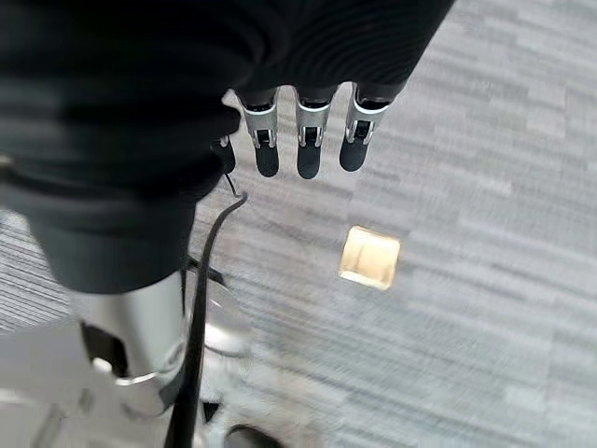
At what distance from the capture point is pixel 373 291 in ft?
1.91

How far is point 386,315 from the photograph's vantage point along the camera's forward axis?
1.873 ft

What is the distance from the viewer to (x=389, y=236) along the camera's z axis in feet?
2.00

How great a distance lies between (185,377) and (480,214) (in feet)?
2.23

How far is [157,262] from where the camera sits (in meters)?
0.06

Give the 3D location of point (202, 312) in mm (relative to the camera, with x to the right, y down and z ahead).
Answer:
(-47, 43, 170)

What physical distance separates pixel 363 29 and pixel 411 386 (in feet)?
2.01

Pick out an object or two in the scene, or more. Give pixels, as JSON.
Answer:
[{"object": "small brass-coloured floor plate", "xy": [370, 257]}]

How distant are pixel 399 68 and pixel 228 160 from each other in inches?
5.65

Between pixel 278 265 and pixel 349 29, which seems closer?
pixel 349 29

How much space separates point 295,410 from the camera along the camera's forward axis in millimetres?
530

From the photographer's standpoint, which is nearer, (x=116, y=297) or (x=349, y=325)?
(x=116, y=297)

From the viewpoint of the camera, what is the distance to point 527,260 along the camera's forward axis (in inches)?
23.24

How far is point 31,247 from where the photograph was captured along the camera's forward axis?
0.57 m

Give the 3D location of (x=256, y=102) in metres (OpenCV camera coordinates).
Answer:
(-0.012, -0.060, 0.129)

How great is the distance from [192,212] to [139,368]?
44mm

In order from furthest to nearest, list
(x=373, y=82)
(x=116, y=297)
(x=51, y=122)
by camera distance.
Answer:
(x=373, y=82) → (x=116, y=297) → (x=51, y=122)

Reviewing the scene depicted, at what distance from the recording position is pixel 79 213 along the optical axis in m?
0.05
